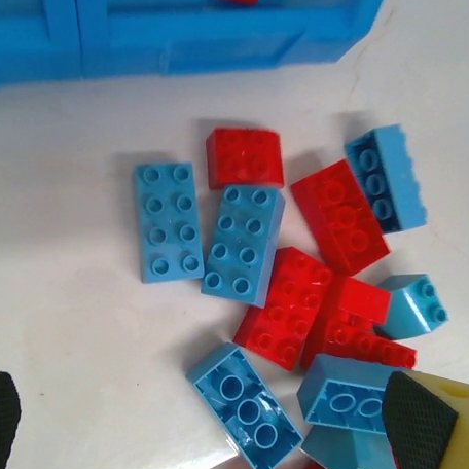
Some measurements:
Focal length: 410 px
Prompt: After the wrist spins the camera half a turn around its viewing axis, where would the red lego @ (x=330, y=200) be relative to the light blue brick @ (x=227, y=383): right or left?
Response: left

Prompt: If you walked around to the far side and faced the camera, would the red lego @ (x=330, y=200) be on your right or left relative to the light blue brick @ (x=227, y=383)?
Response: left

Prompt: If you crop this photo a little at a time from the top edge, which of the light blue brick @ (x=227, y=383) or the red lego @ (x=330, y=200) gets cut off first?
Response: the red lego

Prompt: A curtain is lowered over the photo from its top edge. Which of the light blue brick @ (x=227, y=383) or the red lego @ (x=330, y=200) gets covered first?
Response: the red lego

